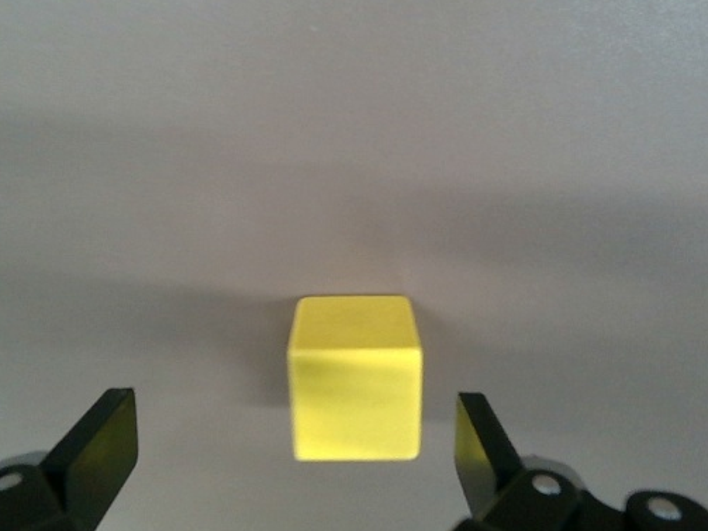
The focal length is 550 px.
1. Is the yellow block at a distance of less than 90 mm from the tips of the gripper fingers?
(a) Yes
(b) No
a
